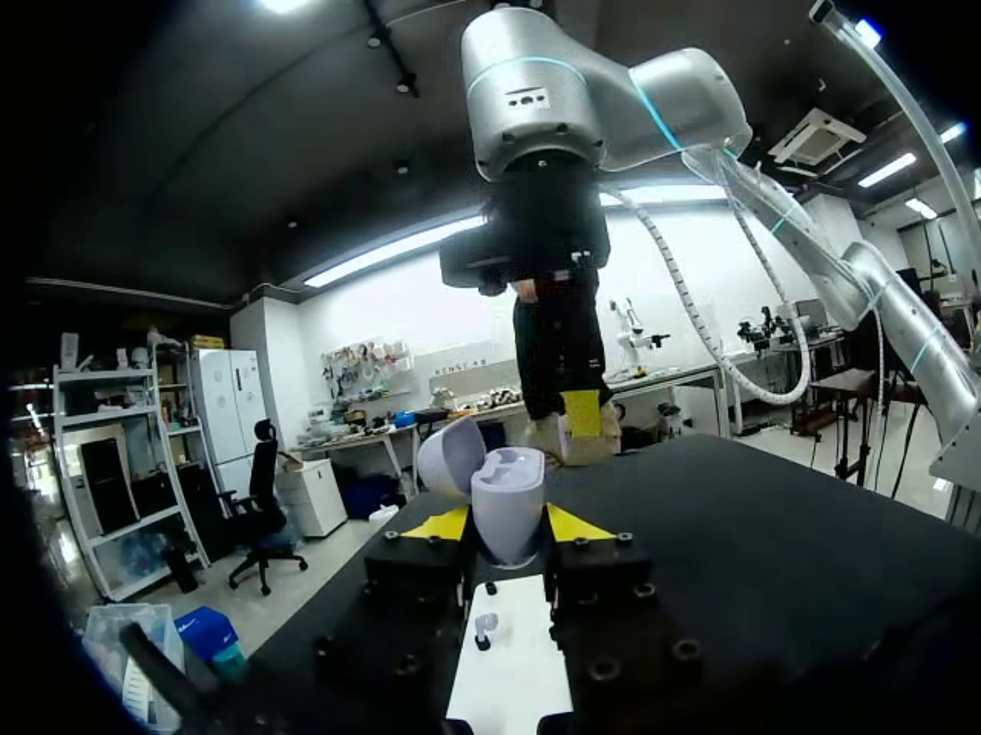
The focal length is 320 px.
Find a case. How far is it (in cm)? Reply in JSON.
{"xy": [506, 503], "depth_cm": 10.2}
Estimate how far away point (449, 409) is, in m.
2.876
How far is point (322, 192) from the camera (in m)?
2.449
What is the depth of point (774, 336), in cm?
243.4
